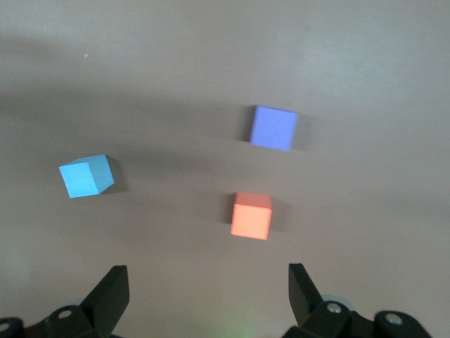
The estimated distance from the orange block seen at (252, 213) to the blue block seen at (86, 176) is 299mm.
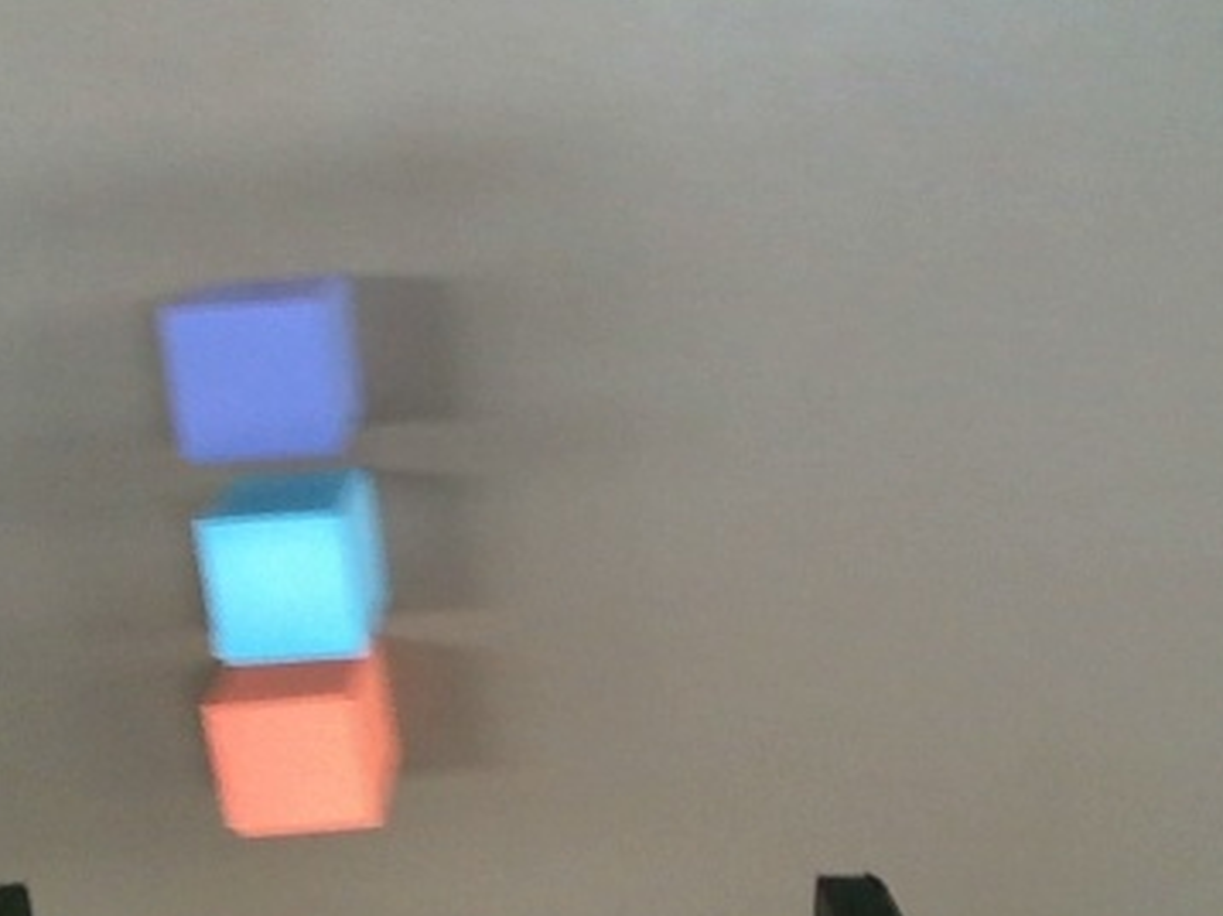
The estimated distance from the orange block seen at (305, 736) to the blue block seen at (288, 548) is 83mm.
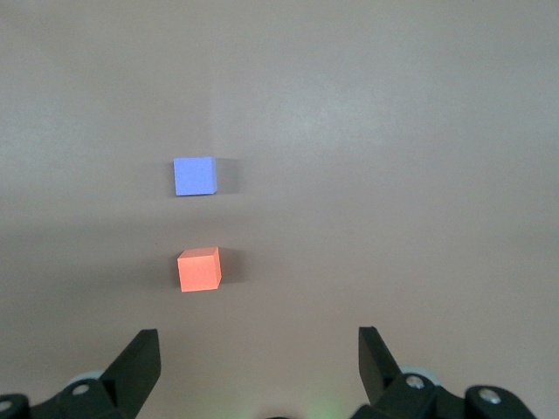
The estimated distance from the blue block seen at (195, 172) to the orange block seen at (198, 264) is 156mm.
